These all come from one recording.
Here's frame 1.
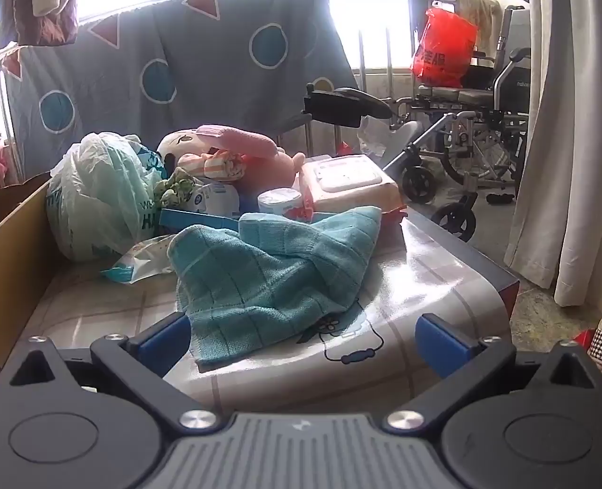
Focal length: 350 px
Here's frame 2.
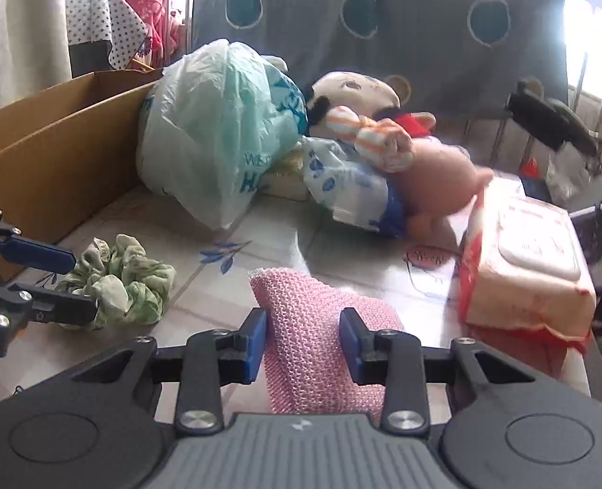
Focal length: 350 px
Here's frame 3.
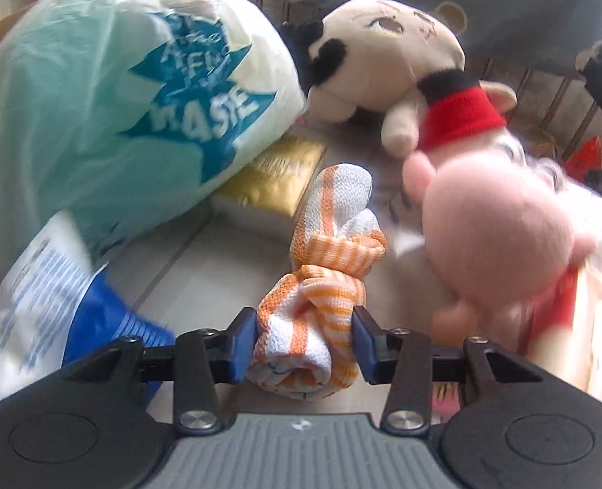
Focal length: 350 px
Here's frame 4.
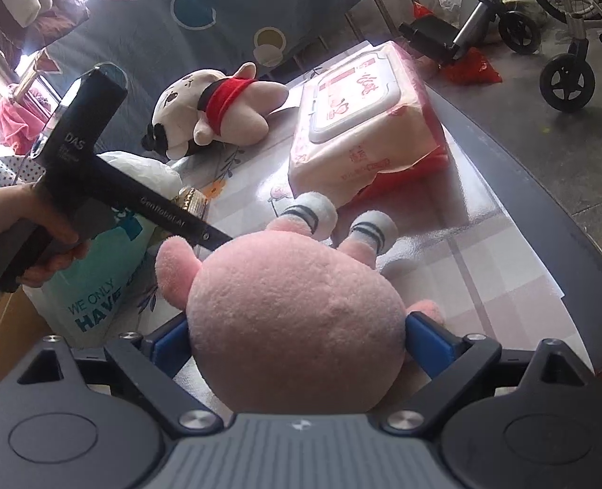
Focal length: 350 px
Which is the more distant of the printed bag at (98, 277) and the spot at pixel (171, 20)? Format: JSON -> {"answer": "spot at pixel (171, 20)"}
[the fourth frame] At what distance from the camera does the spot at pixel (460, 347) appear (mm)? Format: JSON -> {"answer_mm": 101}
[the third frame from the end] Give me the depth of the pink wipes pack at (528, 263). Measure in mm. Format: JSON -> {"answer_mm": 237}
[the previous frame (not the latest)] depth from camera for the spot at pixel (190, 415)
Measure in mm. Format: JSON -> {"answer_mm": 65}
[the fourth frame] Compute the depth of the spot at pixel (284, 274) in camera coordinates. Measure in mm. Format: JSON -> {"answer_mm": 120}
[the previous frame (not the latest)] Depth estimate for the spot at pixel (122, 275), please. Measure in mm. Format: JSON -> {"answer_mm": 201}
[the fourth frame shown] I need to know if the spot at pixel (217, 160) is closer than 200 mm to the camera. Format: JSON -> {"answer": false}
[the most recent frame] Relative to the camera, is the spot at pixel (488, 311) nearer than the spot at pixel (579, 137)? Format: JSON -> {"answer": true}
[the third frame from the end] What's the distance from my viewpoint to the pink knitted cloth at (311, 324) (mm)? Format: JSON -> {"answer_mm": 148}
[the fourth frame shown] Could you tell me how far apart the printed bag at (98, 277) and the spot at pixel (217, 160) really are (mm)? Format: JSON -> {"answer_mm": 233}
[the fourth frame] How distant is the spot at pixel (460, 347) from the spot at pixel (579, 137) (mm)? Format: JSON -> {"answer_mm": 927}
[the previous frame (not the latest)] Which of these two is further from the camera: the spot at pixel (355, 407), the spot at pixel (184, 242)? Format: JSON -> {"answer": "spot at pixel (184, 242)"}
